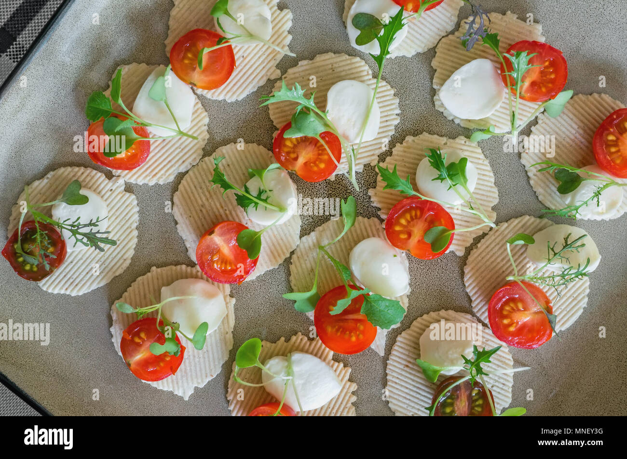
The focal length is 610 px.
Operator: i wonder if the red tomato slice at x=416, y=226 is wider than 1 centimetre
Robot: yes
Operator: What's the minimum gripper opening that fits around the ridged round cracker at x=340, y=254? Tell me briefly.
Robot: Just about 4.3 centimetres.
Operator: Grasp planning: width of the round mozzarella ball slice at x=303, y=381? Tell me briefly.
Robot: roughly 2.3 centimetres
